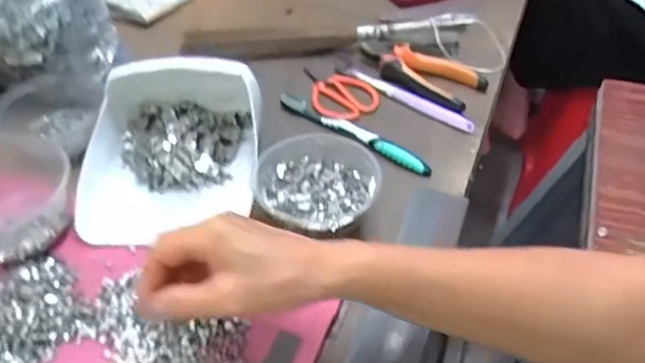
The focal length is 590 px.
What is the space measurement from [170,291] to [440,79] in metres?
0.417

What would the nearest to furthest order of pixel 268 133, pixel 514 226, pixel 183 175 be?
pixel 183 175 → pixel 268 133 → pixel 514 226

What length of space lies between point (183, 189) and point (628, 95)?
1.774ft

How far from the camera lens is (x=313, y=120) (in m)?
0.625

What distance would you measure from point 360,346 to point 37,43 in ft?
1.398

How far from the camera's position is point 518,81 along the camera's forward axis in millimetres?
1261

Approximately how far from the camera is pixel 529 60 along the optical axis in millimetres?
1202

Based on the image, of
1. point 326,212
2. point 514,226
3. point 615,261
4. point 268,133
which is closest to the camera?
point 615,261

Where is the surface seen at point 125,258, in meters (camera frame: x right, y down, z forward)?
(-0.161, 0.063, 0.479)

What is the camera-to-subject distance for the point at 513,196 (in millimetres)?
1446

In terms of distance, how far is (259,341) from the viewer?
1.375 ft

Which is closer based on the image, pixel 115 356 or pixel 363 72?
pixel 115 356

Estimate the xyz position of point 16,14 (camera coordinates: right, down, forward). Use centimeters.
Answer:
(-29.6, -16.1, 56.7)

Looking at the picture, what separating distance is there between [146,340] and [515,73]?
1.044 meters

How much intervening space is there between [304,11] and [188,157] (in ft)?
1.148

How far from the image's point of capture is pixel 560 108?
154.7cm

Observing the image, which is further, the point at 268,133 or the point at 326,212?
the point at 268,133

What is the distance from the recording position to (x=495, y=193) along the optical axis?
143.5 centimetres

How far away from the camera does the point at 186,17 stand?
2.587 feet

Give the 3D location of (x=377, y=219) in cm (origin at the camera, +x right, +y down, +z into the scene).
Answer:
(5.4, 3.7, 57.2)

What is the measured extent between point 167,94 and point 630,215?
18.23 inches

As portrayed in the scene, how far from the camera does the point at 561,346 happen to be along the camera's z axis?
13.98 inches

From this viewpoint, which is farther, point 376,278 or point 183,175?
point 183,175
